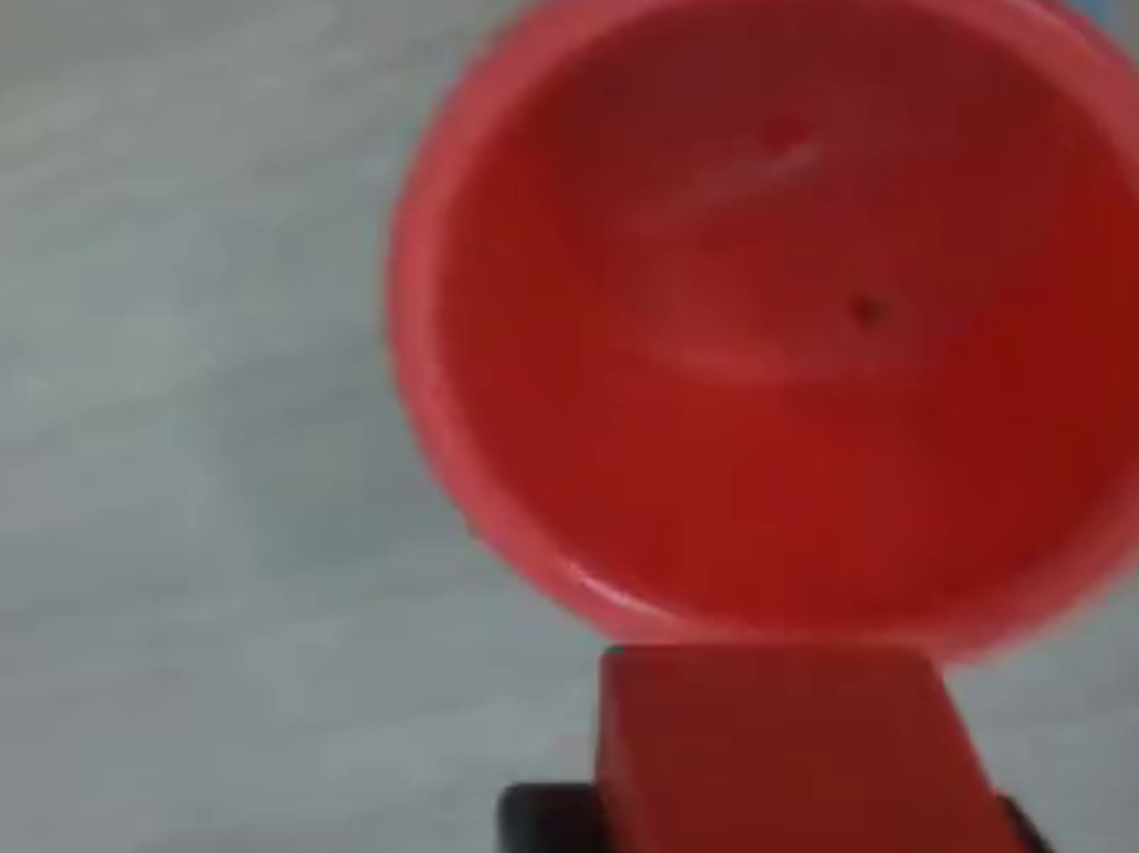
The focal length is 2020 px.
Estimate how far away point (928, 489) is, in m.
0.27
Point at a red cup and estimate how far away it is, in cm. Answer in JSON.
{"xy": [811, 300], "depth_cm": 30.6}
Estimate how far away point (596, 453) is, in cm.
27.5
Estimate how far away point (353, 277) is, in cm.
32.7
